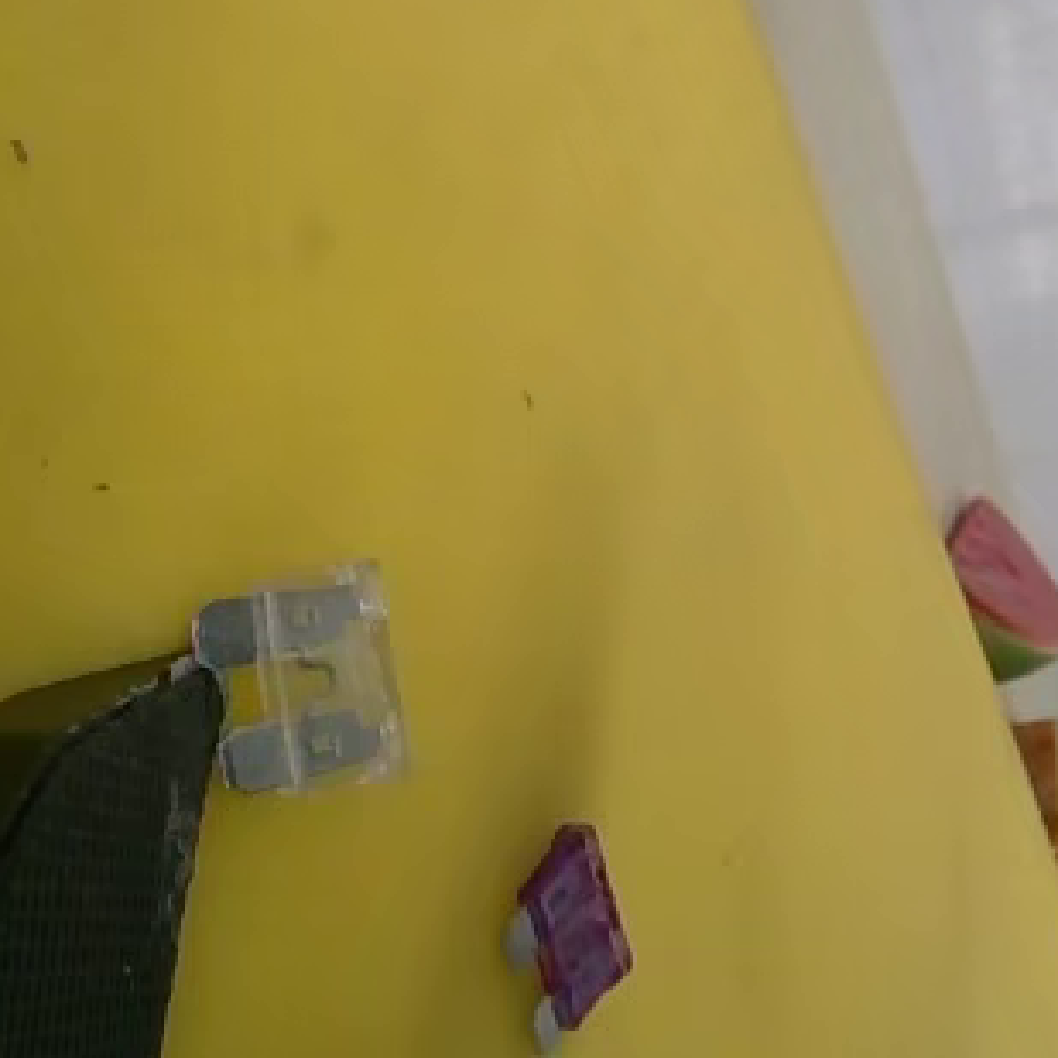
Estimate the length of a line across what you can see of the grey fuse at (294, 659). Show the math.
True size ≈ 1.6 cm
Edges: (283, 583), (314, 786)
Size in pixels = √((314 - 283)² + (786 - 583)²) = 205 px
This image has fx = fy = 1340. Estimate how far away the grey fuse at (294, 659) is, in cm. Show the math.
Depth = focal length · true size / size in pixels = 1340 · 1.6 / 205 = 10.5 cm
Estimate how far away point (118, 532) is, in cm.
9.6
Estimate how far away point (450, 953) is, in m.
0.124
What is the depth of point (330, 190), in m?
0.125
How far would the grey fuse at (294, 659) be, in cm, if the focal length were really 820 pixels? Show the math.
Depth = focal length · true size / size in pixels = 820 · 1.6 / 205 = 6.4 cm
